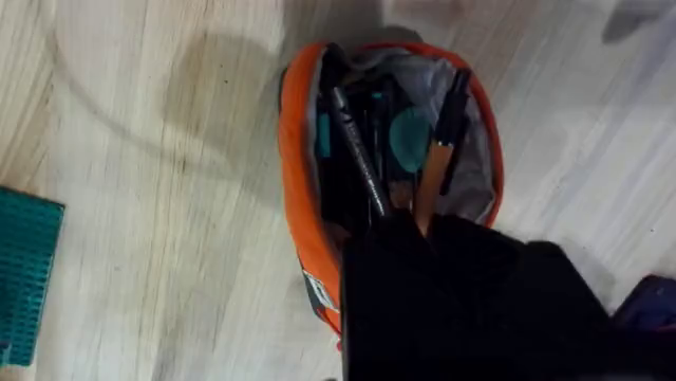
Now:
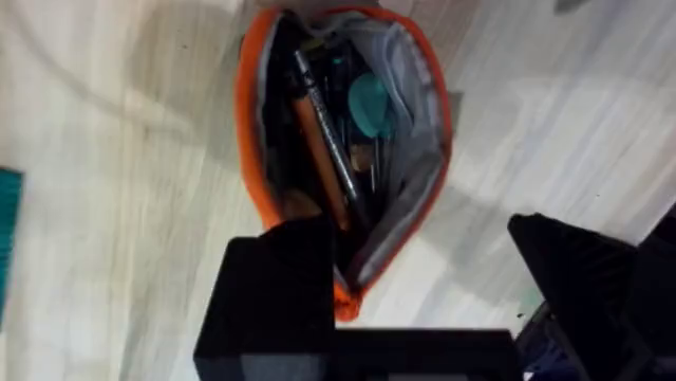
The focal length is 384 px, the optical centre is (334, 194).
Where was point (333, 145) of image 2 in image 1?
[369, 181]
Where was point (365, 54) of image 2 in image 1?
[408, 89]
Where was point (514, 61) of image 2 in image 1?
[560, 93]
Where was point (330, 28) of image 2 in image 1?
[371, 63]
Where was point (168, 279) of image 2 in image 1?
[198, 313]
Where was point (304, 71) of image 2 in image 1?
[342, 106]
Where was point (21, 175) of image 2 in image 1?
[61, 208]
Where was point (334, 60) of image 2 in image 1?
[373, 95]
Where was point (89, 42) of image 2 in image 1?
[132, 79]
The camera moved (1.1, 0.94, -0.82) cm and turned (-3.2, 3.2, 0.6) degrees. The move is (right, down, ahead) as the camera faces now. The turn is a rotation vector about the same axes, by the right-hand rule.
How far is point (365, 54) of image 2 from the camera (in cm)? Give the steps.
Match in image 1: (408, 89)
Lens distortion: small
Without the rotation = (408, 89) rotated by (3.2, -3.2, -0.6) degrees = (386, 66)
Shift in x = 386 - 365 = 21 px
Pixels from centre = 386 - 334 = 52 px
Depth = (focal length · move right - pixels from centre · move ahead) / shift = (384 · 1.1 - 52 · (-0.82)) / 21 = (422.4 - (-42.64)) / 21 = 465.04 / 21 = 22.1 cm
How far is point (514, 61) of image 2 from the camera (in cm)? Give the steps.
Match in image 1: (560, 93)
Lens distortion: small
Without the rotation = (560, 93) rotated by (3.2, -3.2, -0.6) degrees = (534, 71)
Shift in x = 534 - 514 = 20 px
Pixels from centre = 534 - 334 = 200 px
Depth = (focal length · move right - pixels from centre · move ahead) / shift = (384 · 1.1 - 200 · (-0.82)) / 20 = (422.4 - (-164)) / 20 = 586.4 / 20 = 29.3 cm
